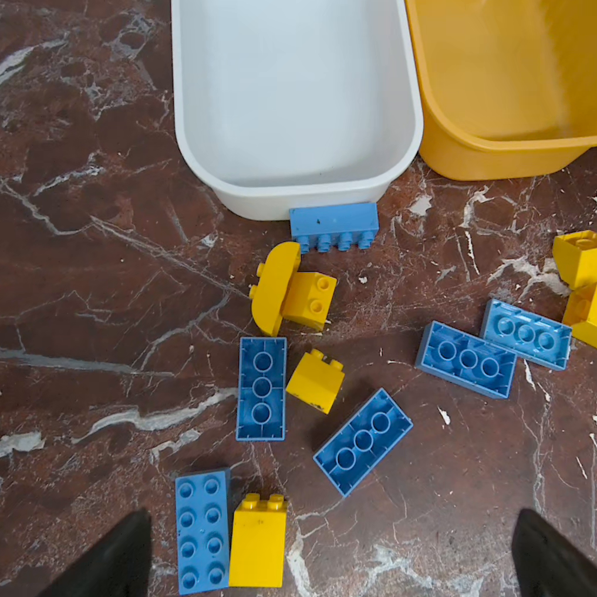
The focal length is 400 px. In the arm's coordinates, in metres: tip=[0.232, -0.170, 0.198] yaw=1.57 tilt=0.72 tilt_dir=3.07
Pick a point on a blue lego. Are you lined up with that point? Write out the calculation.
Blue lego: at (362, 442)
Where the gripper would land, going straight down: (309, 460)
Error right in the image ≈ 0.036 m
Error up in the image ≈ 0.012 m
Image right, in the arm's axes = (cos(yaw), sin(yaw)) = (cos(1.57), sin(1.57)) = (0.001, 1.000)
Image up, in the arm's axes = (-sin(yaw), cos(yaw)) = (-1.000, 0.001)
Move = error right * image right + error up * image up = 0.036 * (0.001, 1.000) + 0.012 * (-1.000, 0.001) = (-0.012, 0.036) m
New position = tip + move = (0.232, -0.170) + (-0.012, 0.036) = (0.220, -0.134) m
Distance to move = sqrt((-0.012)^2 + 0.036^2) = 0.038 m
Lined up (within 0.02 m)? 0.038 >= 0.02, so no
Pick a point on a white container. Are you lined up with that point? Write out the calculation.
White container: at (296, 90)
Where the gripper would land, going straight down: (309, 460)
Error right in the image ≈ -0.014 m
Error up in the image ≈ 0.281 m
Image right, in the arm's axes = (cos(yaw), sin(yaw)) = (cos(1.57), sin(1.57)) = (0.001, 1.000)
Image up, in the arm's axes = (-sin(yaw), cos(yaw)) = (-1.000, 0.001)
Move = error right * image right + error up * image up = -0.014 * (0.001, 1.000) + 0.281 * (-1.000, 0.001) = (-0.281, -0.014) m
New position = tip + move = (0.232, -0.170) + (-0.281, -0.014) = (-0.049, -0.184) m
Distance to move = sqrt((-0.281)^2 + (-0.014)^2) = 0.281 m
Lined up (within 0.02 m)? 0.281 >= 0.02, so no
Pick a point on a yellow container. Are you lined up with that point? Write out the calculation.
Yellow container: at (530, 83)
Where the gripper would land, going straight down: (309, 460)
Error right in the image ≈ 0.195 m
Error up in the image ≈ 0.297 m
Image right, in the arm's axes = (cos(yaw), sin(yaw)) = (cos(1.57), sin(1.57)) = (0.001, 1.000)
Image up, in the arm's axes = (-sin(yaw), cos(yaw)) = (-1.000, 0.001)
Move = error right * image right + error up * image up = 0.195 * (0.001, 1.000) + 0.297 * (-1.000, 0.001) = (-0.297, 0.195) m
New position = tip + move = (0.232, -0.170) + (-0.297, 0.195) = (-0.065, 0.025) m
Distance to move = sqrt((-0.297)^2 + 0.195^2) = 0.355 m
Lined up (within 0.02 m)? 0.355 >= 0.02, so no
